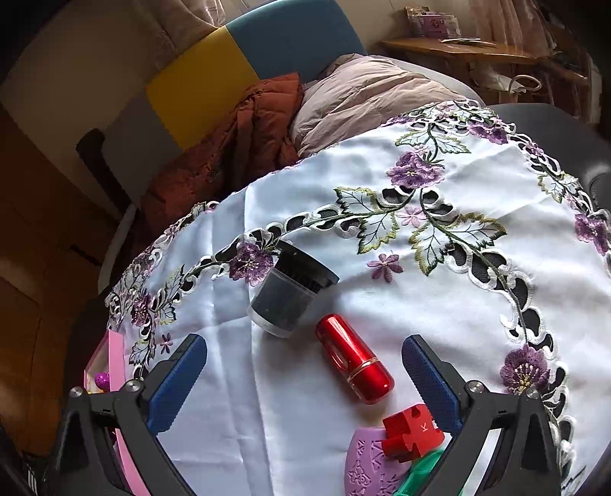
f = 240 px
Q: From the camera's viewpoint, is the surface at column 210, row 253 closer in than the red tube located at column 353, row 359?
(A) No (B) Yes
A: (A) No
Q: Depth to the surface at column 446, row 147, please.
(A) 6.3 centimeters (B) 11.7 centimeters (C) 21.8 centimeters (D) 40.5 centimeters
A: (C) 21.8 centimeters
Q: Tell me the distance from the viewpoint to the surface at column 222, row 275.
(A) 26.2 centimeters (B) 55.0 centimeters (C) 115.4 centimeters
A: (A) 26.2 centimeters
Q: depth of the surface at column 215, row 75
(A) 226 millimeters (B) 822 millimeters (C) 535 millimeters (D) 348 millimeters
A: (C) 535 millimeters
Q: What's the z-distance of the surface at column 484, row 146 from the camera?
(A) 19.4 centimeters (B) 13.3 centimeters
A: (A) 19.4 centimeters
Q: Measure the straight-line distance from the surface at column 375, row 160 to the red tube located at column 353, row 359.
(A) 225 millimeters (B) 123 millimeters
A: (A) 225 millimeters
